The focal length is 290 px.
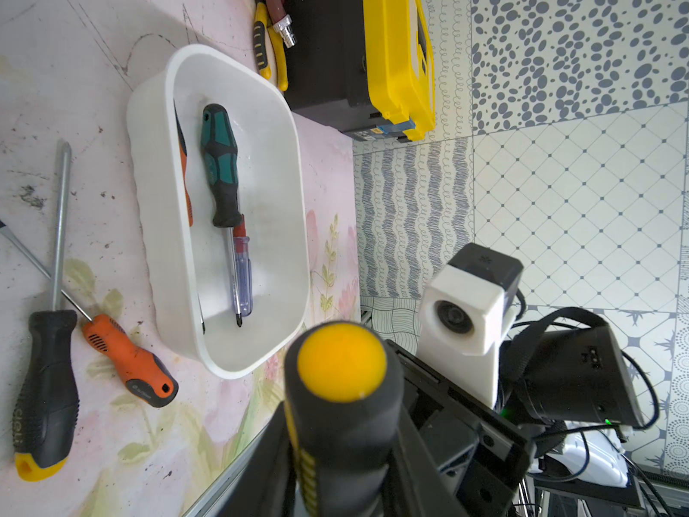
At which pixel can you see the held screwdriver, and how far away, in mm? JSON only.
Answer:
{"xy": [342, 403], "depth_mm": 57}

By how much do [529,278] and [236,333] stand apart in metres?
0.617

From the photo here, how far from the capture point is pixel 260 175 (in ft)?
1.126

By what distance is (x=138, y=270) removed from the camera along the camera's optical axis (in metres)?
0.228

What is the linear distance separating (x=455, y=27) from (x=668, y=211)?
53.2cm

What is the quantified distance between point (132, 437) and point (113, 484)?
28 mm

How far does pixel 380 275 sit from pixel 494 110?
0.436m

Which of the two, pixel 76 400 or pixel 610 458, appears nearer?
pixel 76 400

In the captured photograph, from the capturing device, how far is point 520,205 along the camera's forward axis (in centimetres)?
62.8

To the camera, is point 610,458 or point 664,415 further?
point 664,415

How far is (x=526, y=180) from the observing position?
0.618 m

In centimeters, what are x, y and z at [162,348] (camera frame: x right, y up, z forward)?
(-15.8, -7.2, 24.8)

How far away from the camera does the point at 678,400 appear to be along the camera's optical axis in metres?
0.577

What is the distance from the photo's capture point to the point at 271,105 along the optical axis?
29.8 centimetres

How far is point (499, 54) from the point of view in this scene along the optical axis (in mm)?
608

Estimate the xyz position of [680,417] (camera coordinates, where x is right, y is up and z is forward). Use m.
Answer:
(0.645, -0.286, 0.580)

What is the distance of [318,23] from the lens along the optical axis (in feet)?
1.200

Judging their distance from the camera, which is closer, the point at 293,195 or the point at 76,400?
the point at 76,400
